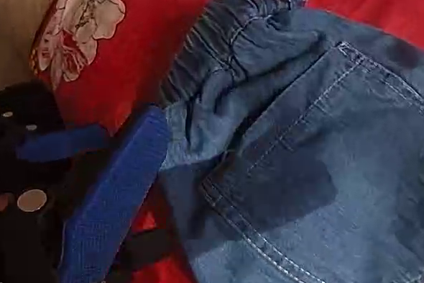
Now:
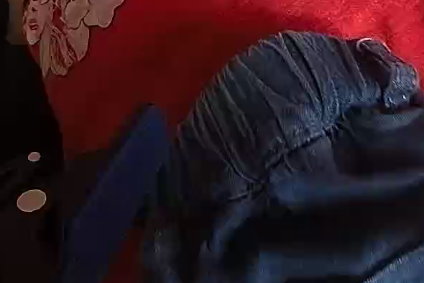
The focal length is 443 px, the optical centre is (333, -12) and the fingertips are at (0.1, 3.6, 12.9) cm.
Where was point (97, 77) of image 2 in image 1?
[104, 71]
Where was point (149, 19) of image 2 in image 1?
[143, 25]
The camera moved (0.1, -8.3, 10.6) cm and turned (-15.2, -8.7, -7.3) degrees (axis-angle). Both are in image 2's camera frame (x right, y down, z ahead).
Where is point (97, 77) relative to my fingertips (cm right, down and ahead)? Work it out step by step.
Same point in image 1: (104, 71)
Lens distortion: significant, but it mostly cancels in the depth
With the camera's turn undone = (104, 71) rotated by (15.2, 8.7, 7.3) degrees = (184, -73)
Disparity in y = -73 − 77 = -150 px
Pixels from centre = -73 − (-12) = -61 px
Depth = (focal length × move down − pixels from centre × move ahead) / disparity = (443 × (-8.3) − (-61) × 10.6) / (-150) = (-3676.9 − (-646.6)) / (-150) = -3030.3 / (-150) = 20.2 cm
Right of the camera ≈ -12.2 cm
Down from the camera ≈ 4.6 cm
Offset = (right, down, depth) − fingertips = (-12.2, 4.6, 20.2) − (0.1, 3.6, 12.9) = (-12.3, 1.0, 7.3) cm
If I closed now, would that point be between the fingertips? no
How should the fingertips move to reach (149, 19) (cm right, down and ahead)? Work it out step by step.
Same point in image 1: (143, 25)
Lens distortion: significant, but it mostly cancels in the depth
With the camera's turn undone = (143, 25) rotated by (15.2, 8.7, 7.3) degrees = (220, -112)
Disparity in y = -112 − 19 = -131 px
Pixels from centre = -112 − (-12) = -100 px
Depth = (focal length × move down − pixels from centre × move ahead) / disparity = (443 × (-8.3) − (-100) × 10.6) / (-131) = (-3676.9 − (-1060)) / (-131) = -2616.9 / (-131) = 20.0 cm
Right of the camera ≈ -8.9 cm
Down from the camera ≈ 1.5 cm
Offset = (right, down, depth) − fingertips = (-8.9, 1.5, 20.0) − (0.1, 3.6, 12.9) = (-9.0, -2.1, 7.1) cm
If I closed now, would that point be between the fingertips? no
